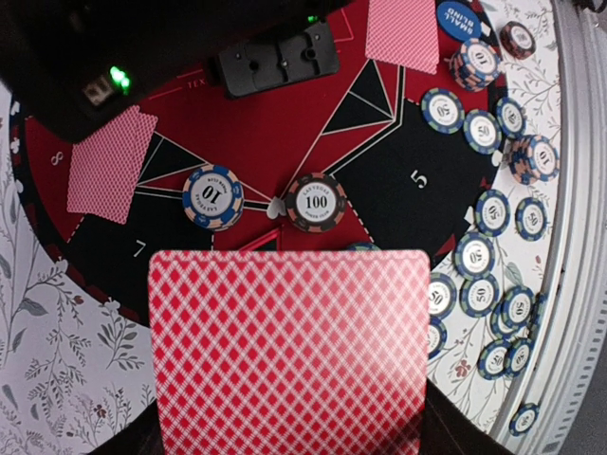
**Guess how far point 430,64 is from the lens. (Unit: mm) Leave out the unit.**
236

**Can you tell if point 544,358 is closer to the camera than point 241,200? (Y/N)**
N.

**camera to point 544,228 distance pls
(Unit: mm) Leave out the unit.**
238

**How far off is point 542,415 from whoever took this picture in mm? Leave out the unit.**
238

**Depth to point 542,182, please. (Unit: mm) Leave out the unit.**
241

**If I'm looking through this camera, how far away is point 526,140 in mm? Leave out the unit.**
219

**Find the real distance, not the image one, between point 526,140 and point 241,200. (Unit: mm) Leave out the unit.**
234

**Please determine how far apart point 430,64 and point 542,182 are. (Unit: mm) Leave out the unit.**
149

